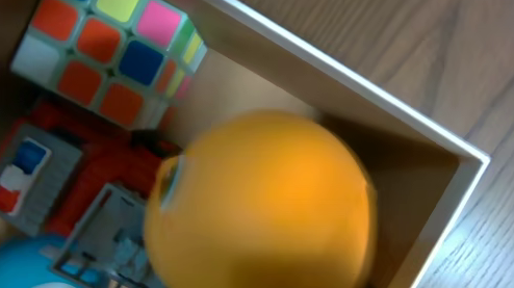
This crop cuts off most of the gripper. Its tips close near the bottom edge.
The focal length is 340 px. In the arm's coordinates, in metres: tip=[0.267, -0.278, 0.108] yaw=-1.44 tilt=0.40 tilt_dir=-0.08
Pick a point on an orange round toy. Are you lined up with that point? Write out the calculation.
Orange round toy: at (260, 228)
Spot straight below the gripper: (277, 281)
Error right in the image ~ -0.005 m
Error up in the image ~ 0.022 m
Image right, in the arm's axes = (cos(yaw), sin(yaw)) = (cos(-1.44), sin(-1.44)) = (0.130, -0.991)
Image up, in the arm's axes = (-sin(yaw), cos(yaw)) = (0.991, 0.130)
Move = error right * image right + error up * image up = -0.005 * (0.130, -0.991) + 0.022 * (0.991, 0.130) = (0.021, 0.008) m
Target = tip + move = (0.267, -0.278) + (0.021, 0.008) = (0.288, -0.270) m
Distance to move = sqrt(0.021**2 + 0.008**2) = 0.022 m
Lined up (within 0.02 m)? 0.022 >= 0.02, so no
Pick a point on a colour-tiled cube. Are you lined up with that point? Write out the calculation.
Colour-tiled cube: at (112, 48)
Spot straight below the gripper: (277, 281)
Error right in the image ~ -0.065 m
Error up in the image ~ 0.077 m
Image right, in the arm's axes = (cos(yaw), sin(yaw)) = (cos(-1.44), sin(-1.44)) = (0.130, -0.991)
Image up, in the arm's axes = (-sin(yaw), cos(yaw)) = (0.991, 0.130)
Move = error right * image right + error up * image up = -0.065 * (0.130, -0.991) + 0.077 * (0.991, 0.130) = (0.068, 0.074) m
Target = tip + move = (0.267, -0.278) + (0.068, 0.074) = (0.335, -0.204) m
Distance to move = sqrt(0.068**2 + 0.074**2) = 0.100 m
Lined up (within 0.02 m)? 0.100 >= 0.02, so no
